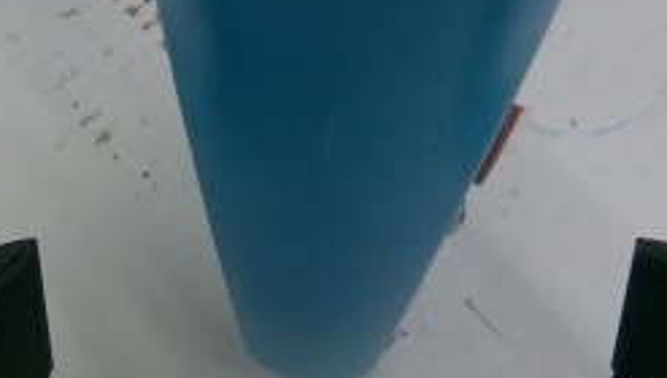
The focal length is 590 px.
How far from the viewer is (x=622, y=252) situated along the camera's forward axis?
195 millimetres

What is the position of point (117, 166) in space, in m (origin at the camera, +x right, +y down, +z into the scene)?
(-0.075, -0.008, 0.198)

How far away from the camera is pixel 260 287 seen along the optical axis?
11.3 centimetres

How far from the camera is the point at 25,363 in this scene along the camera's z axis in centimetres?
8.1

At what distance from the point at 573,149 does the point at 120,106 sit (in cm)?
16.1

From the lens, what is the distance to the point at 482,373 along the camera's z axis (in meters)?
0.173

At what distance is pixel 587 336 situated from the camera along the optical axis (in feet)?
0.593

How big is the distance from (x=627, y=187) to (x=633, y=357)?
126 millimetres

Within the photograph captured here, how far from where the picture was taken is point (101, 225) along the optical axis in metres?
0.187

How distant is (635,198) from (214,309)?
14.3cm

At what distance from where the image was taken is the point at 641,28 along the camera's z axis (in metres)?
0.241

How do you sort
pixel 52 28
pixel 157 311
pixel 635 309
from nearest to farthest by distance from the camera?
pixel 635 309, pixel 157 311, pixel 52 28

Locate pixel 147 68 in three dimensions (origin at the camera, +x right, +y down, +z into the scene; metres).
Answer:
(-0.071, -0.045, 0.219)

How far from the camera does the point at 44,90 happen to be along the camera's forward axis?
21.1 cm

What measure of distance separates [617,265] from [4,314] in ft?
0.584

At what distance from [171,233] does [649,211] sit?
0.157 metres

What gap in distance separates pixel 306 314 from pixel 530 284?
0.096 m

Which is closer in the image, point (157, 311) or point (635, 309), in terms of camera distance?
point (635, 309)

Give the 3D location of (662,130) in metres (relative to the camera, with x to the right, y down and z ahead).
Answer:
(0.114, -0.020, 0.219)

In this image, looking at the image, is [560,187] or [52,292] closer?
[52,292]

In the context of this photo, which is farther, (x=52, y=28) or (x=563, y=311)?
(x=52, y=28)

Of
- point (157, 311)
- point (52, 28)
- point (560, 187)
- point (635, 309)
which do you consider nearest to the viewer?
point (635, 309)

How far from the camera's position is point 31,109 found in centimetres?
20.7
